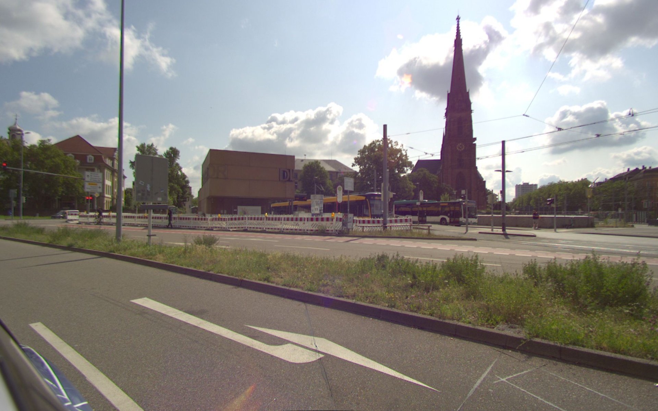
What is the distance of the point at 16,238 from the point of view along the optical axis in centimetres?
1701

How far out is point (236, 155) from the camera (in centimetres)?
3568

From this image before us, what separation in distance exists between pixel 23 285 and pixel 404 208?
42666mm

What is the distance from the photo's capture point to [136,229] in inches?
1133

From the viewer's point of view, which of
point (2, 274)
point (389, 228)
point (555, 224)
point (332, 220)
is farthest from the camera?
point (555, 224)

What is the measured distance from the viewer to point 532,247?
15309 millimetres

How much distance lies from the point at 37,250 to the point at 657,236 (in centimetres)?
3775

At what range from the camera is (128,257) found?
9.69 m

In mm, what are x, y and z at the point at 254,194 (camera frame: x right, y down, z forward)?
(-7343, -1026, 36276)

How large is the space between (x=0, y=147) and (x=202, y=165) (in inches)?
2768

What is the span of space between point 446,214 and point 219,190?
82.4 feet

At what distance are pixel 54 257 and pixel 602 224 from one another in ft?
181

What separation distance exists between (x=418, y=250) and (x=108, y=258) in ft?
34.7

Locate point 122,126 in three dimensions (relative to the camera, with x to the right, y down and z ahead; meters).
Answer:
(-7.94, -2.98, 13.45)

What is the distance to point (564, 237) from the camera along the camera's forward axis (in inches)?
846

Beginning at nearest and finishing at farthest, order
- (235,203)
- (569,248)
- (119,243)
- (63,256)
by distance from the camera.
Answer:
1. (63,256)
2. (119,243)
3. (569,248)
4. (235,203)

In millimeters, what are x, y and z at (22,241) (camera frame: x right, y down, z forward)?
(-14031, 1666, 15929)

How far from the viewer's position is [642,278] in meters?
4.73

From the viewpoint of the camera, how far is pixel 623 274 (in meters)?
5.16

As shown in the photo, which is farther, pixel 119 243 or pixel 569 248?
pixel 569 248

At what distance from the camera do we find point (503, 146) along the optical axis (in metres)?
27.4

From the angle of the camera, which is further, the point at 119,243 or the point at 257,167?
the point at 257,167

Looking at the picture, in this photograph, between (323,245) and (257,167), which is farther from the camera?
(257,167)
